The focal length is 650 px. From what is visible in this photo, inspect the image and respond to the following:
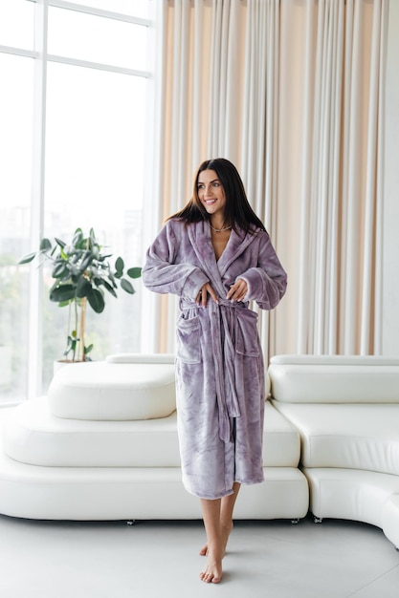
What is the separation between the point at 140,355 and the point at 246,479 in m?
1.35

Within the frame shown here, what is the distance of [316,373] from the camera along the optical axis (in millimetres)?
3139

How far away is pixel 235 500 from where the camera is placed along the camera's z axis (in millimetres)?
2408

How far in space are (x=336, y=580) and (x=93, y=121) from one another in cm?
410

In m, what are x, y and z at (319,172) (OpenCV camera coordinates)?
(0.91, -0.97, 4.96)

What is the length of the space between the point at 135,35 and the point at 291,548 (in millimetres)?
4268

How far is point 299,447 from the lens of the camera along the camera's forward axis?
2.60 m

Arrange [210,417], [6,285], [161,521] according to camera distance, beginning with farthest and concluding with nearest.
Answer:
[6,285] > [161,521] > [210,417]

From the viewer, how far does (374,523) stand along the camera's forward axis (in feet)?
8.11

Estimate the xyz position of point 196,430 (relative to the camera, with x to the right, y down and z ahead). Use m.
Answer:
(-0.01, 0.43, 2.15)

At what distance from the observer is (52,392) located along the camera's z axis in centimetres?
267

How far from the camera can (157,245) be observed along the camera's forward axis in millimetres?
2301

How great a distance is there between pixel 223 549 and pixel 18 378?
3.17 metres

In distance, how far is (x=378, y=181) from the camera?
15.9 feet

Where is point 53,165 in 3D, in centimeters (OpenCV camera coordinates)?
(-113, -103, 502)

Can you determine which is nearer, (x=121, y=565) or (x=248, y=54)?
(x=121, y=565)

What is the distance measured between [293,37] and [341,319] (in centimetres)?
221

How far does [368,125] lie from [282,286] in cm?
297

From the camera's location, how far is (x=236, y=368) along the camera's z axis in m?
2.16

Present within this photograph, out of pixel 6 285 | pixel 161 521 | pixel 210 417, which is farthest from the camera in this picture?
pixel 6 285

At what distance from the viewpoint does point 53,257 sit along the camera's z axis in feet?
16.3

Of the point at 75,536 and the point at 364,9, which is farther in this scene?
the point at 364,9
